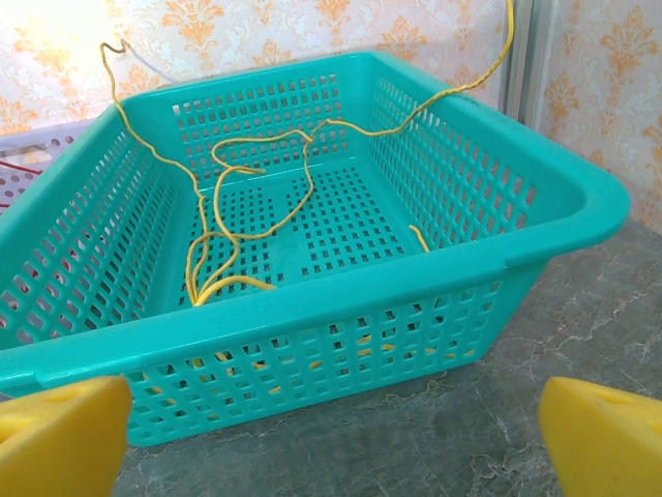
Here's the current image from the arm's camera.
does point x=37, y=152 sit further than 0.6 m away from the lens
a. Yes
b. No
b
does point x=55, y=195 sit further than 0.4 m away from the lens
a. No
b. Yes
a
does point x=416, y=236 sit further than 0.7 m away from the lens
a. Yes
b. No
b
